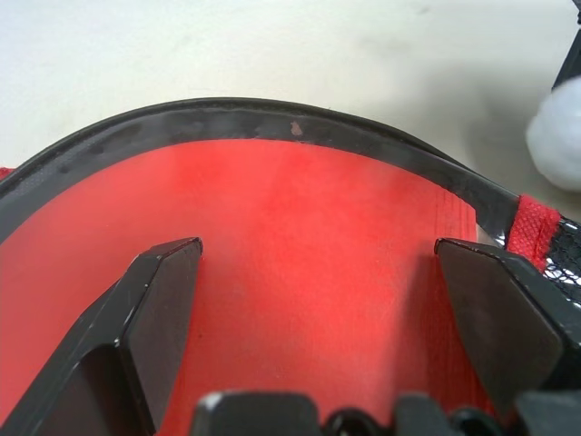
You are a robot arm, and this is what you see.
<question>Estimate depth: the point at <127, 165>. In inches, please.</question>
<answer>4.9</answer>
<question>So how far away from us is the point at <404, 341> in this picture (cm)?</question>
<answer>9.2</answer>
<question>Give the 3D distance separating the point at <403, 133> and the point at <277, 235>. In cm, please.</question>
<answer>6.1</answer>
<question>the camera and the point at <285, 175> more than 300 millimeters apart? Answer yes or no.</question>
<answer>No</answer>
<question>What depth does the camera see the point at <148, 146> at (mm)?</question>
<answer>129</answer>
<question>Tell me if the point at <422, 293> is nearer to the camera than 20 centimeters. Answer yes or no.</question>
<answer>Yes</answer>
